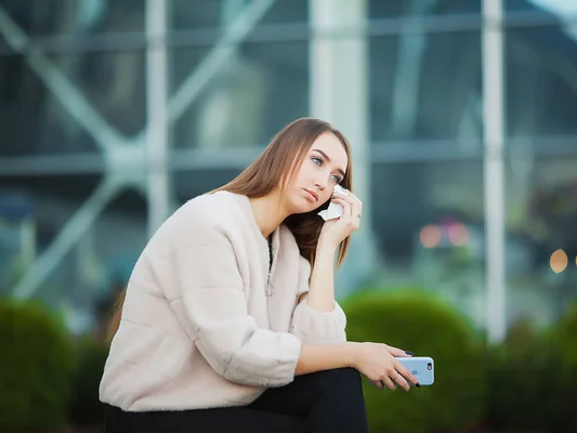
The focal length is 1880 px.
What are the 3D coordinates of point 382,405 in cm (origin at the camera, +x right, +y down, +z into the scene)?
(62, 124, 1235)

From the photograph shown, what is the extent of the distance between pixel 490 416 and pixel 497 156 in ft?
17.1

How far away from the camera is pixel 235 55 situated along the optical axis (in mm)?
18954

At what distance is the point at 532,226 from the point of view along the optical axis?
1798 cm

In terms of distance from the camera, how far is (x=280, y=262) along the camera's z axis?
5.48m

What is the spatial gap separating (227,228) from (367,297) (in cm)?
833

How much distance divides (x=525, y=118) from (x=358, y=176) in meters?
1.72

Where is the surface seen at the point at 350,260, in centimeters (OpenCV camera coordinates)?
(59, 42, 1813)

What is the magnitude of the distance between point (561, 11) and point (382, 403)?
6.87m

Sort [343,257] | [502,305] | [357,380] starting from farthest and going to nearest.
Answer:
[502,305] → [343,257] → [357,380]

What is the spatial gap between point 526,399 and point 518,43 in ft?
19.1

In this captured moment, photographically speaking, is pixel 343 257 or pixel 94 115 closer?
pixel 343 257

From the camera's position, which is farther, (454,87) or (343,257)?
(454,87)

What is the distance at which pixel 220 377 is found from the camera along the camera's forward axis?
4.97 meters

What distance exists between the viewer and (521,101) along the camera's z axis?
59.4 ft

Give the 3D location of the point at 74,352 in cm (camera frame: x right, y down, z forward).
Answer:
(-161, 102, 1418)

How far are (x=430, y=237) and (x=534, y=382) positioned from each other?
5.08 meters

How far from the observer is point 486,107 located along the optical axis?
18218 millimetres

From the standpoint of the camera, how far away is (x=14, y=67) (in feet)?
64.6

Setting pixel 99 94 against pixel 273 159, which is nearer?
pixel 273 159

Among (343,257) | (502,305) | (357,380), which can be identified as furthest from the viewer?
(502,305)

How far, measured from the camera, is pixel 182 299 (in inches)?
194

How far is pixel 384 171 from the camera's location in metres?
18.5
